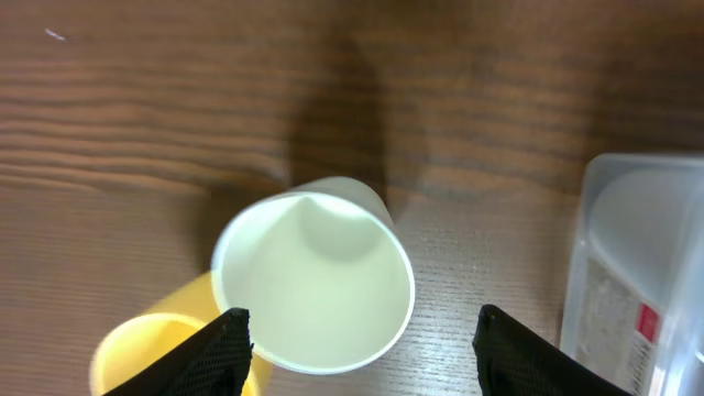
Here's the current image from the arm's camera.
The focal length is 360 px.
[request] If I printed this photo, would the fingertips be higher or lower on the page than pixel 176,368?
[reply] higher
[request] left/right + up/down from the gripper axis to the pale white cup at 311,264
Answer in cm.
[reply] 2.5 left / 5.5 down
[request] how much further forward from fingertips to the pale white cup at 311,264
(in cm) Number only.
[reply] 10.1
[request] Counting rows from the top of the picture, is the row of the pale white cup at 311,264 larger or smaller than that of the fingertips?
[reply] smaller
